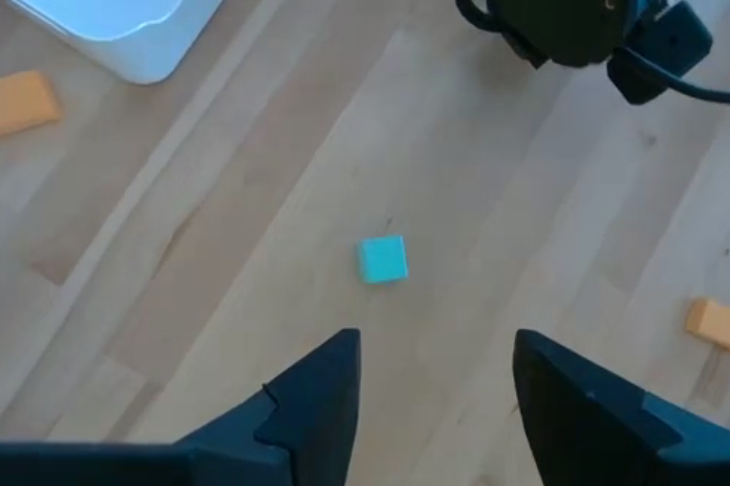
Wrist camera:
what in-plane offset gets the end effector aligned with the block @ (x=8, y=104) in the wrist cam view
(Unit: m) Left 0.263 m / up 0.053 m.
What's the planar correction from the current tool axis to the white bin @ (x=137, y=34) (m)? Left 0.155 m / up 0.090 m.
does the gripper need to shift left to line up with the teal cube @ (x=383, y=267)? Yep.
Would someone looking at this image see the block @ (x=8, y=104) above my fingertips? Yep.
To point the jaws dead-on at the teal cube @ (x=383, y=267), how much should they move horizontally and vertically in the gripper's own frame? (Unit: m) Left 0.016 m / down 0.059 m.
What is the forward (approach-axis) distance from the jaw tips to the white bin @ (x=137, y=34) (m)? 0.204 m.
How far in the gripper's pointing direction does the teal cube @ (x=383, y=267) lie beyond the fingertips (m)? 0.227 m.
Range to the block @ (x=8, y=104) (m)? 0.313 m.
